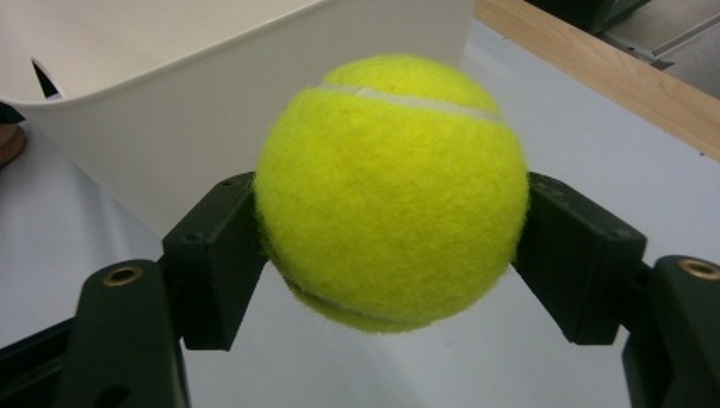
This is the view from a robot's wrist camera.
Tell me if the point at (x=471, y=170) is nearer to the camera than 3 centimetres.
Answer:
Nope
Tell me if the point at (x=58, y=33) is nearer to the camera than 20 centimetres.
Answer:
Nope
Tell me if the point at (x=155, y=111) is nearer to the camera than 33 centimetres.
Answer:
Yep
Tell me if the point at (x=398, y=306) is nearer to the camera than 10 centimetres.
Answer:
Yep
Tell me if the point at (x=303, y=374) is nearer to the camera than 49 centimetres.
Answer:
Yep
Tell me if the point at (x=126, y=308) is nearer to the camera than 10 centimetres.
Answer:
Yep
